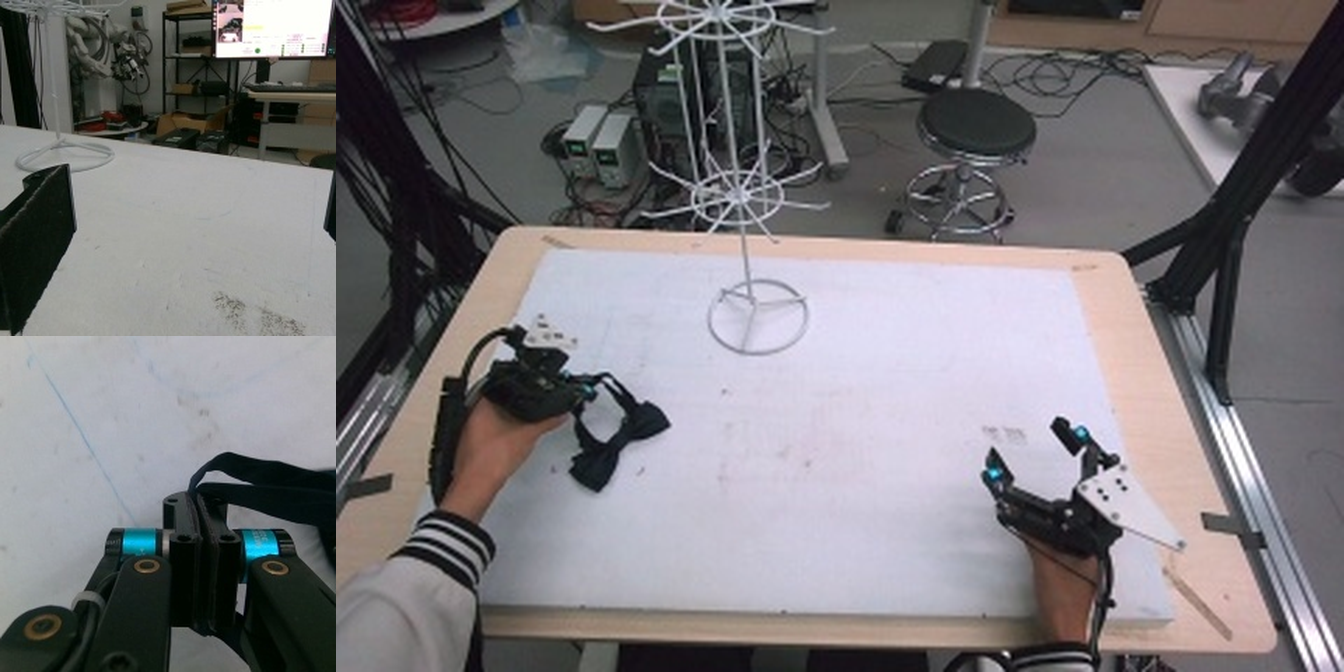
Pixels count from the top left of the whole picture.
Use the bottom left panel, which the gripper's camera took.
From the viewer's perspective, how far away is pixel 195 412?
0.159m

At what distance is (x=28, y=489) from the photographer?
152mm

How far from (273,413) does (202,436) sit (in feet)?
0.125

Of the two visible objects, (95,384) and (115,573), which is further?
(95,384)

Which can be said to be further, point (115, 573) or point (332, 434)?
point (332, 434)

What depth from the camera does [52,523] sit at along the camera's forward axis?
0.473ft

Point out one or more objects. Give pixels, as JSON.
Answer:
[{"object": "strap", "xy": [277, 486]}]

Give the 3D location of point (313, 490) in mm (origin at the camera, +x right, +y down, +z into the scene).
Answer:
(47, -4, 99)

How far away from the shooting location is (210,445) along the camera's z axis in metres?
0.151

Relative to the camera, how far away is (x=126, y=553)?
0.087m

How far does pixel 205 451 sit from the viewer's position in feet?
0.493

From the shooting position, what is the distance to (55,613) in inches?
2.30

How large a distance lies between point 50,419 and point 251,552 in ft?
0.444

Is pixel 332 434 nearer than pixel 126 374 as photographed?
Yes

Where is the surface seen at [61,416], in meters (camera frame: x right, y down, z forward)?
(-0.059, -0.049, 0.167)

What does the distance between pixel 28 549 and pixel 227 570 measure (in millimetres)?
102

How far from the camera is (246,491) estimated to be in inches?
4.13

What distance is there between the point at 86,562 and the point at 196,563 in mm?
71
